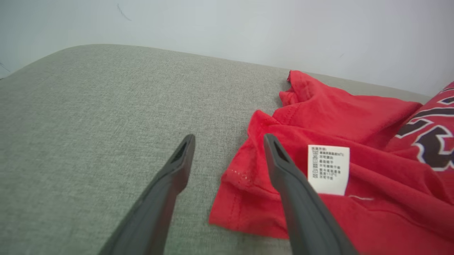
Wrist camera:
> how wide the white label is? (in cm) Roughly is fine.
3 cm.
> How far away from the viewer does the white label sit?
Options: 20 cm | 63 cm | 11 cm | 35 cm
11 cm
